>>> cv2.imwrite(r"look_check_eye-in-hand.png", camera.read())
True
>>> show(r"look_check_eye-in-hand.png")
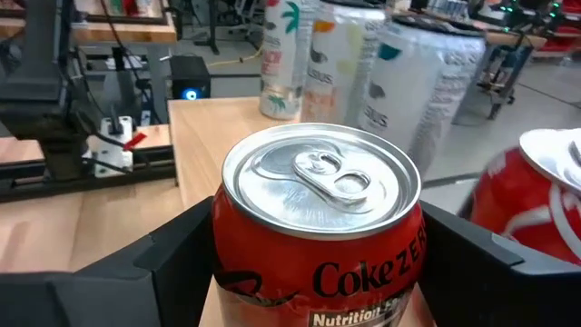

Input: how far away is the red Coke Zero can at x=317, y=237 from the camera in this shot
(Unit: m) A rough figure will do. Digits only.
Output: 0.07
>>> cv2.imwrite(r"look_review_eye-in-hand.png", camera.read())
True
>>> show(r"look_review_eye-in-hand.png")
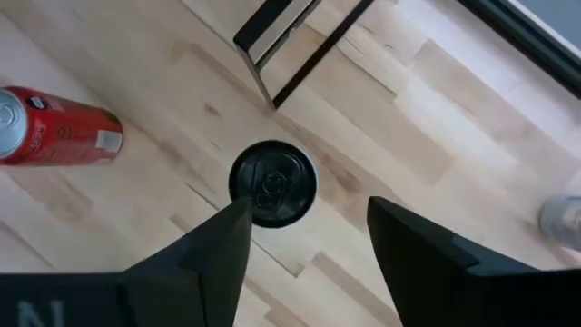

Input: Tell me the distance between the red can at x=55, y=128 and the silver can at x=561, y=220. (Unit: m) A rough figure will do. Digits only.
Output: 0.48
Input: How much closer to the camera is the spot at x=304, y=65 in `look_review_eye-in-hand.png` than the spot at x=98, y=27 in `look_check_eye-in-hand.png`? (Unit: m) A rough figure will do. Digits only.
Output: 0.78
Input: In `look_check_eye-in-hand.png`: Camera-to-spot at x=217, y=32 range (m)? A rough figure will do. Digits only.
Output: 4.61
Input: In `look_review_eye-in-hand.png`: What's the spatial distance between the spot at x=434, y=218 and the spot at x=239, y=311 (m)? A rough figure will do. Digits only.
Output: 0.24
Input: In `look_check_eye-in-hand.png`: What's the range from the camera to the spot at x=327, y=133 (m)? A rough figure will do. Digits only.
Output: 0.10
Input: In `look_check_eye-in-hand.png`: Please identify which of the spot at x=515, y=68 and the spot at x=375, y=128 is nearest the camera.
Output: spot at x=375, y=128
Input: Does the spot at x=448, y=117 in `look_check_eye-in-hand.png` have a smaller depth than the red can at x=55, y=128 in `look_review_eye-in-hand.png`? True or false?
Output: true
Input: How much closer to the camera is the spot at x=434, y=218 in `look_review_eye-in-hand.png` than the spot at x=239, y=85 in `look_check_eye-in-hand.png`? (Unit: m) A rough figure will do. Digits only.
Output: 2.72
